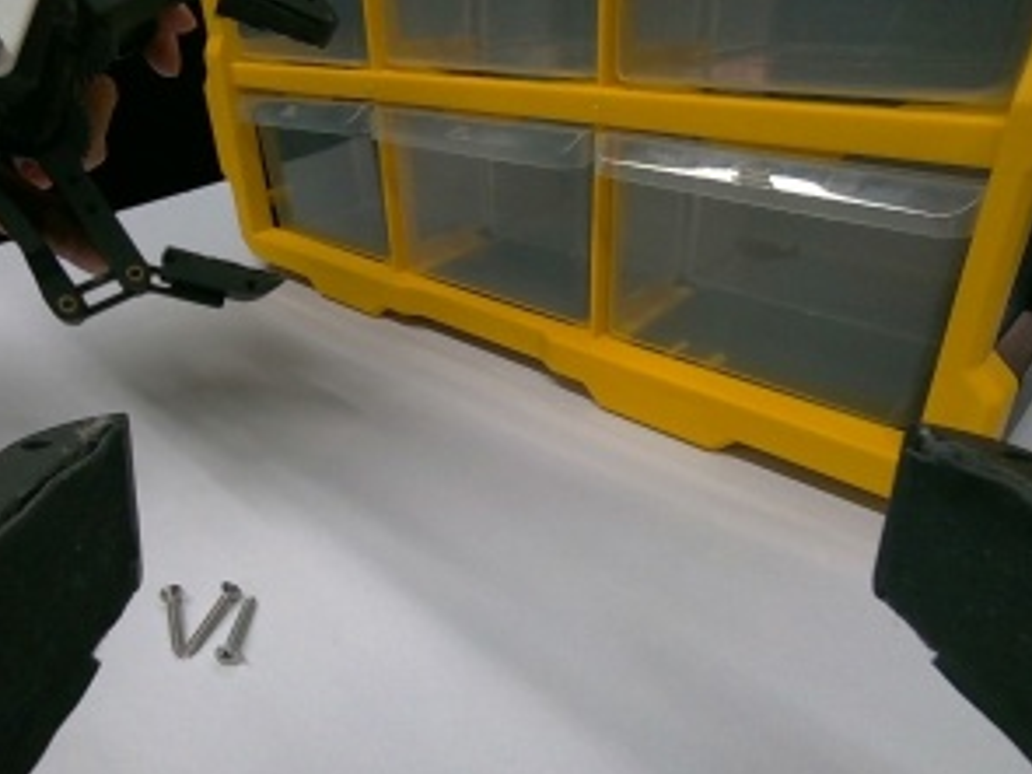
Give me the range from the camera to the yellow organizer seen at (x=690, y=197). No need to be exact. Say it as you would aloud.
twenty-five centimetres
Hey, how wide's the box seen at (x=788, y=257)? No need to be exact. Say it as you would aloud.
eleven centimetres
